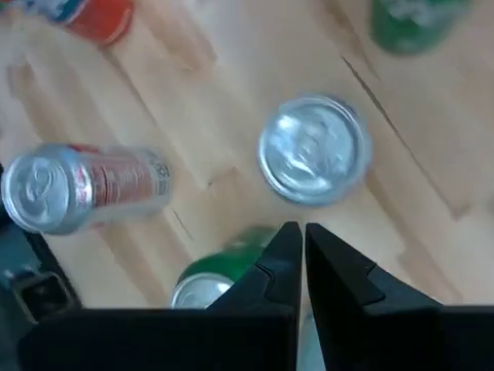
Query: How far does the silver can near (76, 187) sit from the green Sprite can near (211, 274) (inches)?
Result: 4.3
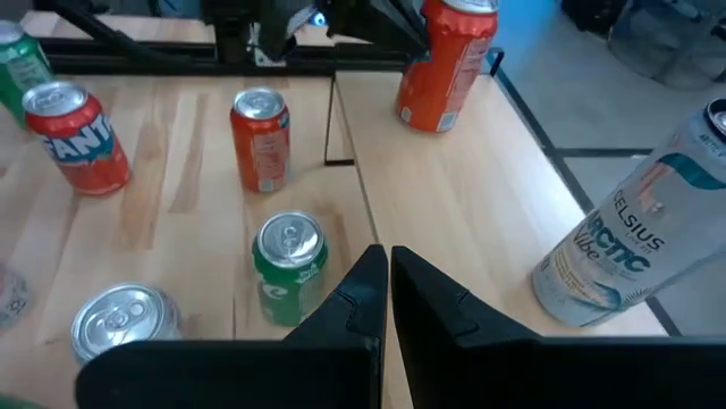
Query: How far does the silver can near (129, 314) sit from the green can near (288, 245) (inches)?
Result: 4.6
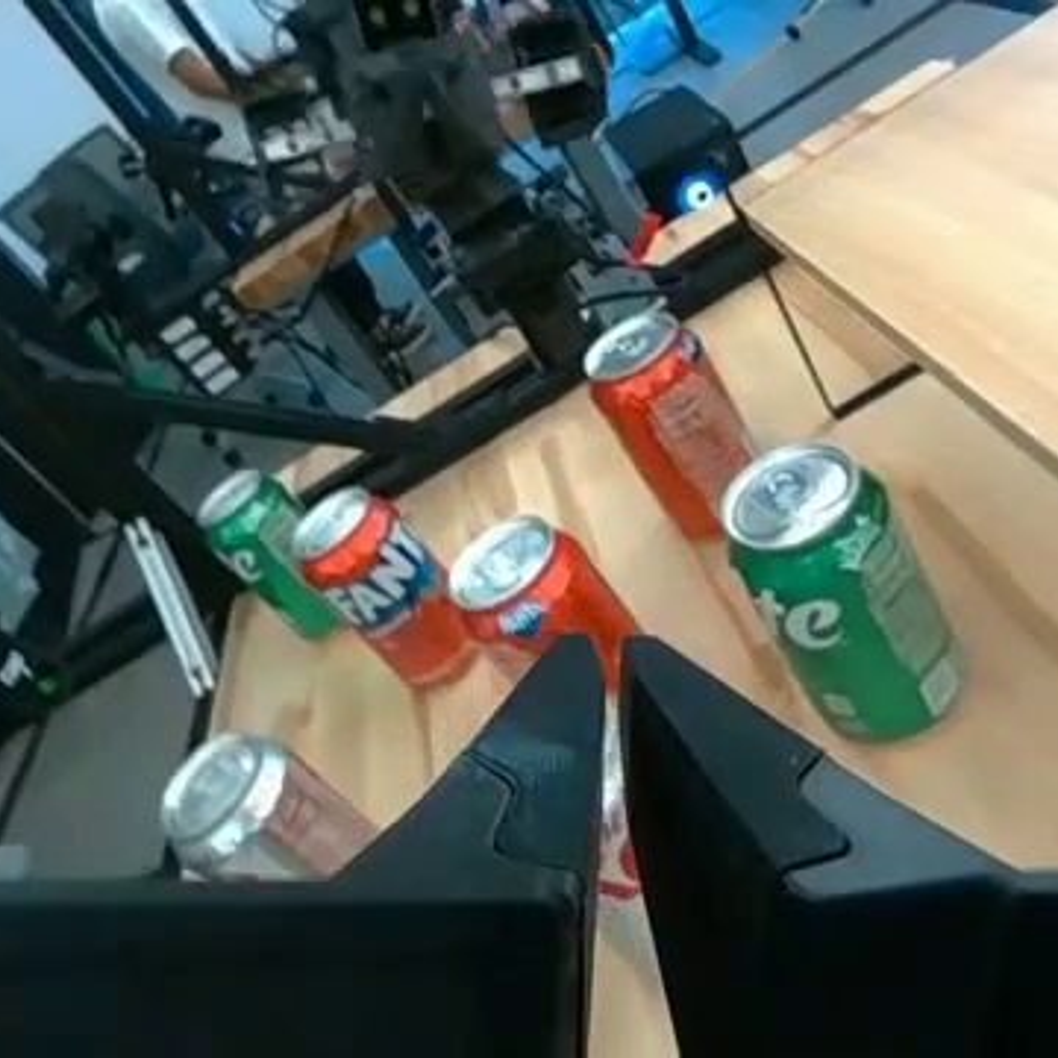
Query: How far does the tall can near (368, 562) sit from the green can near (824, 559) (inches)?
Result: 9.3
